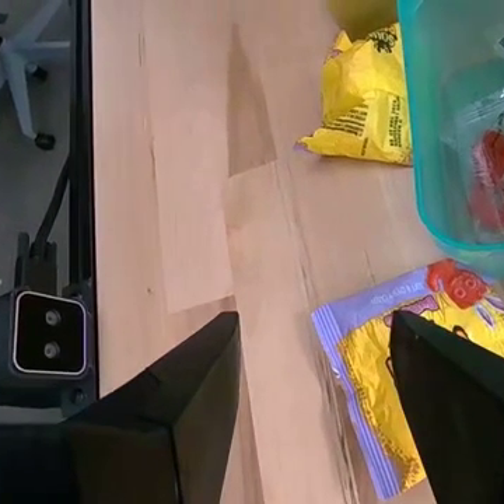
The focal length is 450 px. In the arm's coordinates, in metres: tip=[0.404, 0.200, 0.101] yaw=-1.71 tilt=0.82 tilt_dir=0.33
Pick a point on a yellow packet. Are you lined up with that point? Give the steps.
Yellow packet: at (380, 378)
Going straight down, the gripper lands at: (407, 370)
Error right in the picture ≈ -0.009 m
Error up in the picture ≈ -0.004 m
Picture right, in the arm's axes = (cos(yaw), sin(yaw)) = (cos(-1.71), sin(-1.71)) = (-0.139, -0.990)
Picture up, in the arm's axes = (-sin(yaw), cos(yaw)) = (0.990, -0.139)
Move = error right · picture right + error up · picture up = -0.009 · (-0.139, -0.990) + (-0.004) · (0.990, -0.139) = (-0.003, 0.009) m
New position = tip + move = (0.404, 0.200) + (-0.003, 0.009) = (0.401, 0.209) m
Length of the move = √((-0.003)² + 0.009²) = 0.009 m
Lined up (within 0.02 m)? 0.009 < 0.02, so yes
